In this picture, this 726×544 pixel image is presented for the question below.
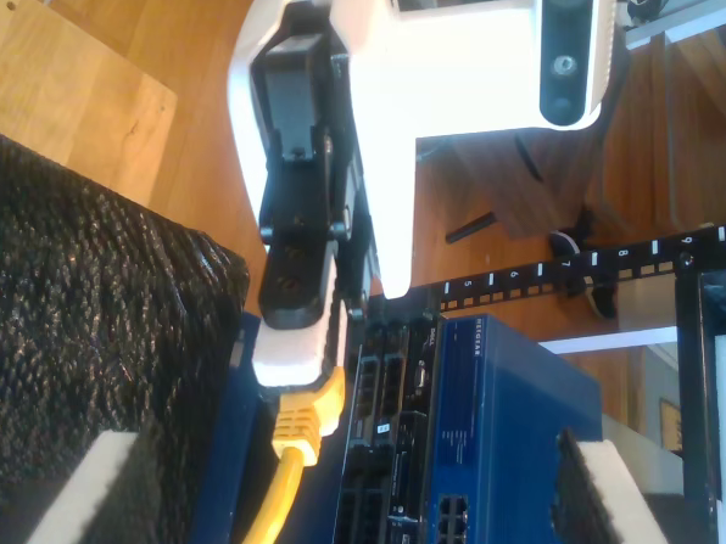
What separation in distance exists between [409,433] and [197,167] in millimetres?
1411

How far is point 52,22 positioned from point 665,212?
2.889 meters

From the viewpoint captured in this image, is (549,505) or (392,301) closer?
(549,505)

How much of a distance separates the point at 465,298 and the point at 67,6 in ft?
4.664

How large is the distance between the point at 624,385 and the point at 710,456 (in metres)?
3.198

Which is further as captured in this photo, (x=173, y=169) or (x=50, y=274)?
(x=173, y=169)

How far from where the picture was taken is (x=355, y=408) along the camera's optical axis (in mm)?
647

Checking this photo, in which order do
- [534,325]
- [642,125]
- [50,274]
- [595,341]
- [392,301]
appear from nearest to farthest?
1. [50,274]
2. [392,301]
3. [595,341]
4. [534,325]
5. [642,125]

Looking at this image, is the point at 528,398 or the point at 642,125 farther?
the point at 642,125

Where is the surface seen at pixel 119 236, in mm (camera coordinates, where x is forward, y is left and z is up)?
(597, 195, 28)

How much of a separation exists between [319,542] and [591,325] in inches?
105.71

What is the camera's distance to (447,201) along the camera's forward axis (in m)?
2.616

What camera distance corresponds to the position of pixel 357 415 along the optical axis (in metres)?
0.641

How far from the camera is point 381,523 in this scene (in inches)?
22.88

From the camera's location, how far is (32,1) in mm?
685

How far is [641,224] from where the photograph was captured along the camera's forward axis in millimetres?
3080

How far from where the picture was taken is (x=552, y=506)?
619 mm

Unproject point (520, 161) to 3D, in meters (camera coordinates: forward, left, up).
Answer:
(2.124, -0.451, 0.317)

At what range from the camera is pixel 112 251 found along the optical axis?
0.588 meters

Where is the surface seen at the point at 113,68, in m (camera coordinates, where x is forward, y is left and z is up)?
(0.739, 0.247, 0.202)

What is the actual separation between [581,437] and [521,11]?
0.493m

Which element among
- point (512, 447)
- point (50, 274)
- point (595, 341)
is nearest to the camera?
point (50, 274)

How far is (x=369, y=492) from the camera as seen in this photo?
23.59 inches
